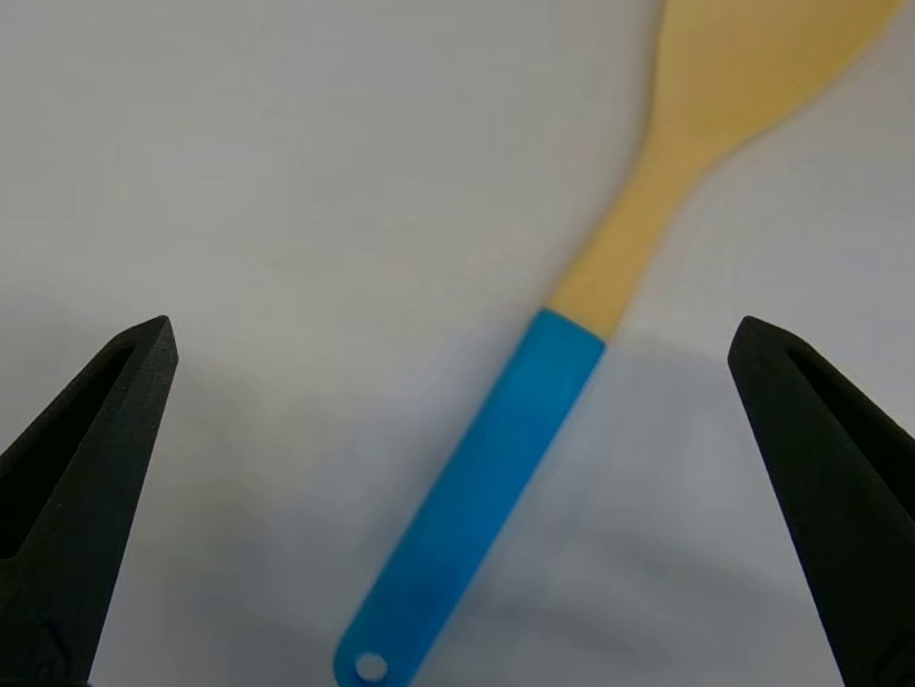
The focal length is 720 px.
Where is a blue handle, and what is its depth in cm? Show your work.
Pixel: (458, 521)
Edge pixels: (430, 491), (499, 532)
Size in the image = √((499 - 430)² + (532 - 491)²) = 80 px
Physical size ≈ 1.7 cm
Distance from the camera = focal length × physical size / size in the image = 720 × 1.7 / 80 = 15.3 cm
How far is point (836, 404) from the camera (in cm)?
10.2
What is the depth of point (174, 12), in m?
0.186
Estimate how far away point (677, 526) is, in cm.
16.6
